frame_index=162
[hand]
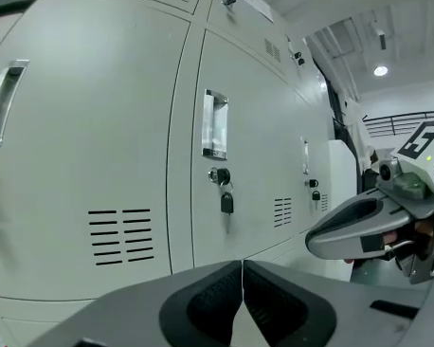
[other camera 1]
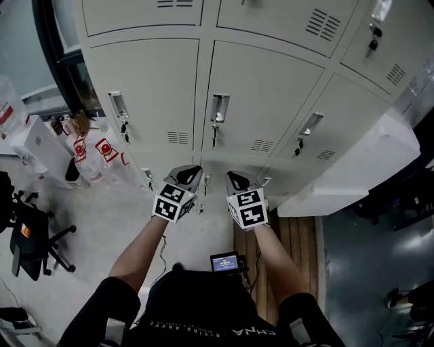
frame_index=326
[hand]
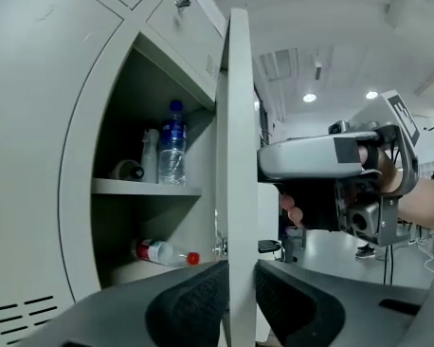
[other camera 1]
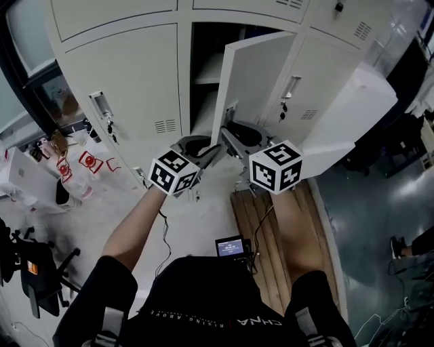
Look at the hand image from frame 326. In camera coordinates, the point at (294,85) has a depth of 167.8 inches.
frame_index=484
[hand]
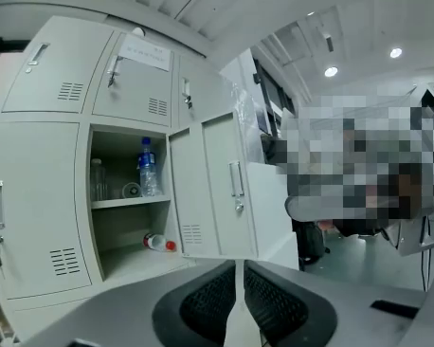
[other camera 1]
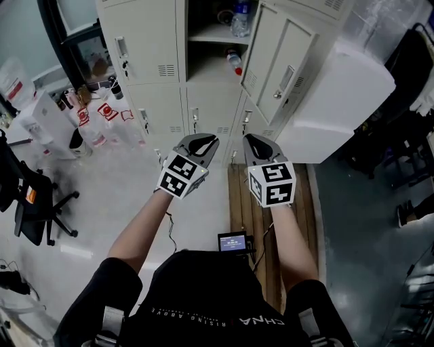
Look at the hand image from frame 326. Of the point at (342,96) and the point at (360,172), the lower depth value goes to the point at (360,172).
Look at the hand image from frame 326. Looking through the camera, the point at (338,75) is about 124.3 inches away.
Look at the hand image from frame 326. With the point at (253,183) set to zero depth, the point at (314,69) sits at 130.2 inches.
